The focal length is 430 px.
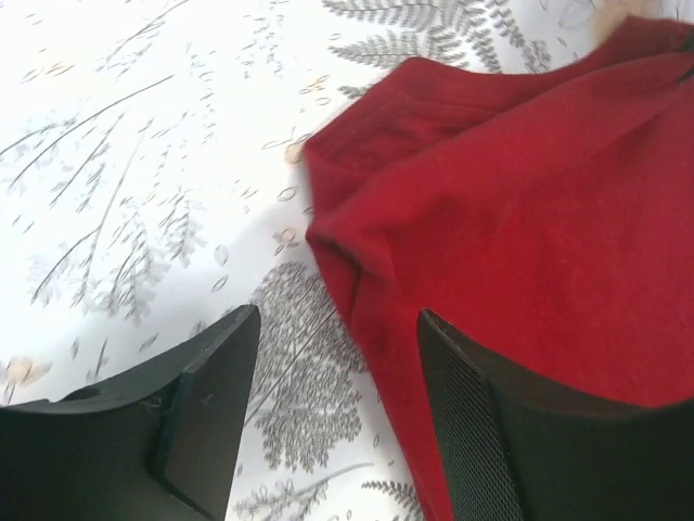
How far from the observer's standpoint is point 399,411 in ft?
0.649

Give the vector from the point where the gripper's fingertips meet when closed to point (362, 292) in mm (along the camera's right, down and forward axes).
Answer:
(12, -6, 39)

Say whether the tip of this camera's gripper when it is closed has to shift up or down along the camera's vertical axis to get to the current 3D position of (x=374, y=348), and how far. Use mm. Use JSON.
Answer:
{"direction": "down", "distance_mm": 20}

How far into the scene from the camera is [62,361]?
164mm

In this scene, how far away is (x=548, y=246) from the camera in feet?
0.703

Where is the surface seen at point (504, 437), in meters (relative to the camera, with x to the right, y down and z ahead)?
(0.027, 0.029, 0.070)

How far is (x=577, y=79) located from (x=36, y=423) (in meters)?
0.239

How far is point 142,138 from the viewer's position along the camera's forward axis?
16.7 centimetres

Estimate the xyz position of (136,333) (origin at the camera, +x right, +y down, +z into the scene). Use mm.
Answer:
(-82, 28, 171)

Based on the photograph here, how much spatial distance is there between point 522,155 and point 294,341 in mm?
132

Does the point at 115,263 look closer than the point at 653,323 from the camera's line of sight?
Yes

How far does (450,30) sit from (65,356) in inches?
8.72

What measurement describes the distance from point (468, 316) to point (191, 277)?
5.09 inches

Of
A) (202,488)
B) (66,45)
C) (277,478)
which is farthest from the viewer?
(277,478)

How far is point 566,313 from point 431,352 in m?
0.131

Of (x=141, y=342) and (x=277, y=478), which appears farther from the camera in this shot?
(x=277, y=478)

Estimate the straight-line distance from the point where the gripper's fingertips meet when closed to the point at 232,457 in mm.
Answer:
55

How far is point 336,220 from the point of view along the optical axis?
179 mm

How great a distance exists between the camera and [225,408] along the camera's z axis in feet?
0.360

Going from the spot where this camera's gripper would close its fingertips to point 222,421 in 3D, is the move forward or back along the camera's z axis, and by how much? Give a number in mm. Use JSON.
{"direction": "back", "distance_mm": 42}

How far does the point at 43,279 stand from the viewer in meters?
0.160

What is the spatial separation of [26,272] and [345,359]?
134 mm

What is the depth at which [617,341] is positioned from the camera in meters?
0.226

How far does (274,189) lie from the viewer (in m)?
0.183

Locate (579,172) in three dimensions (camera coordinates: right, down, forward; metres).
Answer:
(0.124, -0.047, 0.216)

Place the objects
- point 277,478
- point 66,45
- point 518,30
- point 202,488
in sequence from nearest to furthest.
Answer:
point 202,488, point 66,45, point 277,478, point 518,30

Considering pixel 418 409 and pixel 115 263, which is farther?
pixel 418 409
